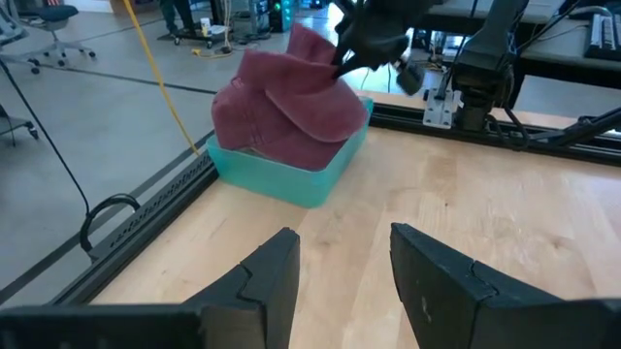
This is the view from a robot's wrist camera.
[request] Give the straight-line distance between the teal bin at pixel (290, 179) and the tool tip. (Unit: metres) Round it.
[reply] 0.30
[request] What translation, sideways and vertical only, points the jaws at the maroon hat at pixel (290, 107), in metres? Round it.
[reply] left by 0.04 and up by 0.00
[request] Tell me how much farther the gripper must advance to line up with the maroon hat at pixel (290, 107). (Unit: metres) Round it.
[reply] 0.33
